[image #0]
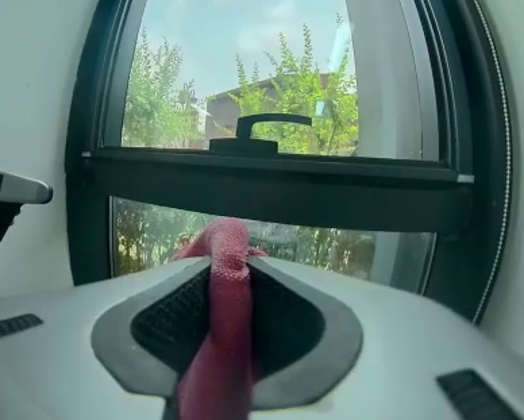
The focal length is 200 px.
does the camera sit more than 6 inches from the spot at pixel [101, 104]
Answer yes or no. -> Yes.
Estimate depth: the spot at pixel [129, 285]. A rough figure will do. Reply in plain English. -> I'd say 3 inches.
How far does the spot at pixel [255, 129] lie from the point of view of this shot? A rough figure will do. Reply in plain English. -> Its depth is about 13 inches.
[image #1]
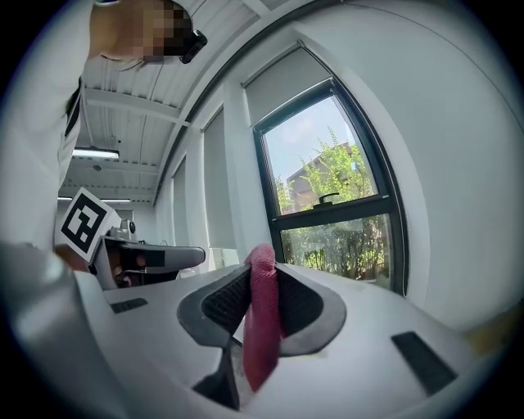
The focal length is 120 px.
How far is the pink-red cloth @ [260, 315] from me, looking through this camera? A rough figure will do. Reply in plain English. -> Roughly 3 inches.
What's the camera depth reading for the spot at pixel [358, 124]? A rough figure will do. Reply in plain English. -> About 20 inches from the camera.
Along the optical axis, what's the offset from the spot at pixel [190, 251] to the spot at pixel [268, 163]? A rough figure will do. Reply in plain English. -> The spot at pixel [268, 163] sits 32 inches further back.
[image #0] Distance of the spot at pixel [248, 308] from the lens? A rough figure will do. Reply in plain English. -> The camera is 4 inches from the spot at pixel [248, 308].
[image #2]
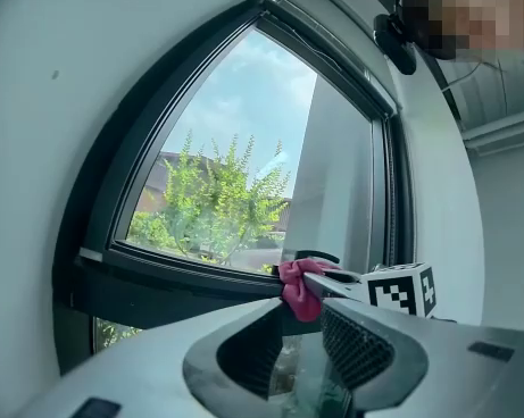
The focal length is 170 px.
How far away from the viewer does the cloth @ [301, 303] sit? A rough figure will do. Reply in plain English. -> Depth: 10 inches.
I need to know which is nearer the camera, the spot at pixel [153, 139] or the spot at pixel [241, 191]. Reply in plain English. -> Going with the spot at pixel [153, 139].
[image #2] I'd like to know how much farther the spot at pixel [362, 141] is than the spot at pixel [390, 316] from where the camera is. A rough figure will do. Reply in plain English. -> Around 23 inches deeper.
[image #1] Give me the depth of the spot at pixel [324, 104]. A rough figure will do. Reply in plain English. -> That's 28 inches.
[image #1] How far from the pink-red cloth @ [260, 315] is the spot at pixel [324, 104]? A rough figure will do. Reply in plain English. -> It comes to 45 inches.
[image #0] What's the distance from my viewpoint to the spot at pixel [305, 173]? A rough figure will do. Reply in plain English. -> Looks like 11 inches.
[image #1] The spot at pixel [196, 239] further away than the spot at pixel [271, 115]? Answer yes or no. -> Yes.
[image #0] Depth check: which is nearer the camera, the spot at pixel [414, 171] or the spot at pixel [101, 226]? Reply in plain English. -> The nearer one is the spot at pixel [414, 171].
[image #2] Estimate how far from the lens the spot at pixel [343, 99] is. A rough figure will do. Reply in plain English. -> 24 inches from the camera.
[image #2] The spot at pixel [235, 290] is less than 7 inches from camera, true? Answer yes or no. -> No.
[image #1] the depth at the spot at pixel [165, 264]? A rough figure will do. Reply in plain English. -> Around 5 inches.
